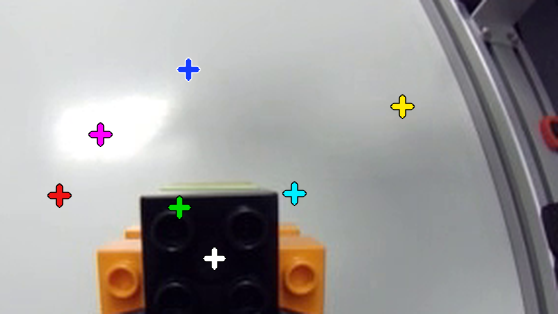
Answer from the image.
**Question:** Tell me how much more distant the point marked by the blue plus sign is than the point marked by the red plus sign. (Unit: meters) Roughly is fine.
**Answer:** 0.07

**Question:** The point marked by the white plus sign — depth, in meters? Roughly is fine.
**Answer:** 0.10

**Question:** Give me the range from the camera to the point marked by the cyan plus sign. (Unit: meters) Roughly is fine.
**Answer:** 0.29

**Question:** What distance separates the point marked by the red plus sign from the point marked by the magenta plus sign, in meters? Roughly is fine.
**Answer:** 0.05

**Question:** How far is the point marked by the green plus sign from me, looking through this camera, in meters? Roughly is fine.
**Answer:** 0.10

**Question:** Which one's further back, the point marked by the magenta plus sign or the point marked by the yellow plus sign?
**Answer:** point marked by the yellow plus sign

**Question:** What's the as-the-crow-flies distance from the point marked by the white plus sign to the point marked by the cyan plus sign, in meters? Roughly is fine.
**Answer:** 0.19

